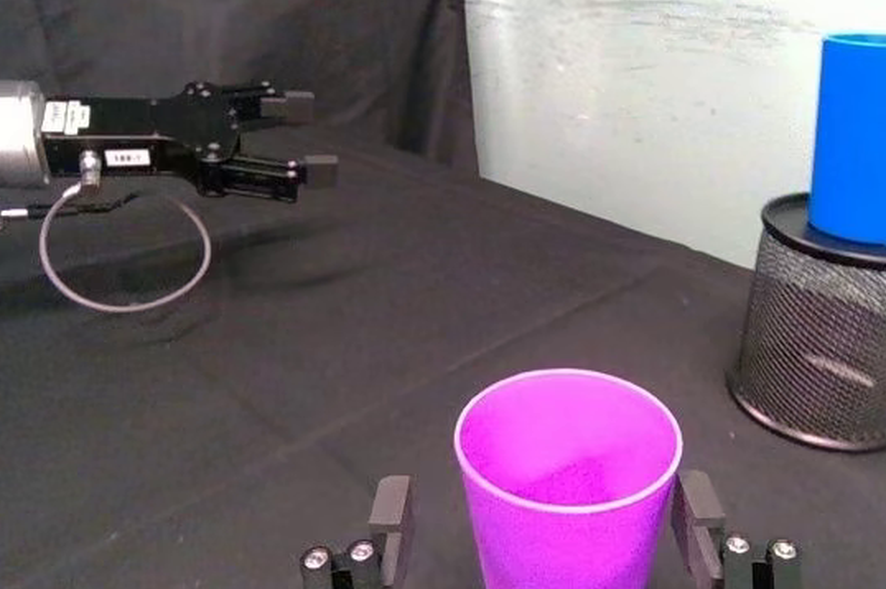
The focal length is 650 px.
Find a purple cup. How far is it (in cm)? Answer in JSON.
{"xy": [570, 453], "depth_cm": 22.2}
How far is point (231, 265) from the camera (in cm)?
47.8
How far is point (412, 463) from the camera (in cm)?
29.0
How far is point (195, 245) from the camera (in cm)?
50.5
